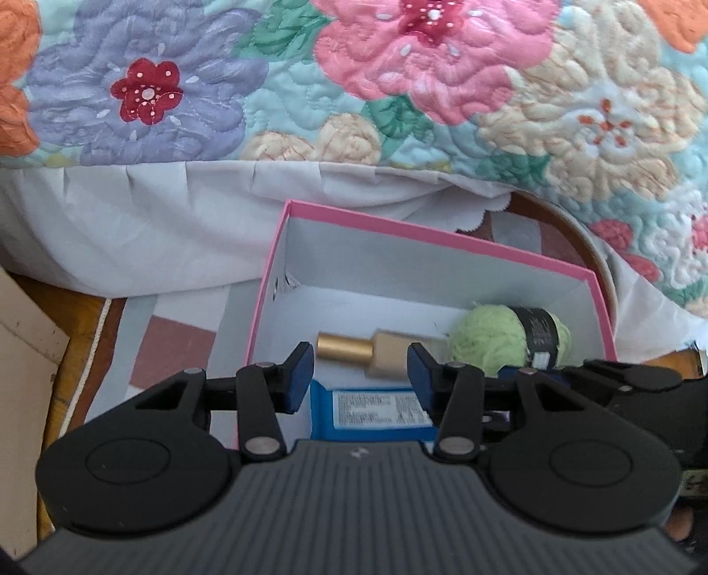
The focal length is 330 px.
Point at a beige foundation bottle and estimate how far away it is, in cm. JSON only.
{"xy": [382, 354], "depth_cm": 25.5}
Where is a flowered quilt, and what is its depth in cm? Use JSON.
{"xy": [576, 102], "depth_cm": 15.3}
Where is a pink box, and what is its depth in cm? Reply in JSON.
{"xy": [343, 272], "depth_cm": 28.3}
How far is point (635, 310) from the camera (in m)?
0.267
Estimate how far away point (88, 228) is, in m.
0.193
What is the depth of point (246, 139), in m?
0.213
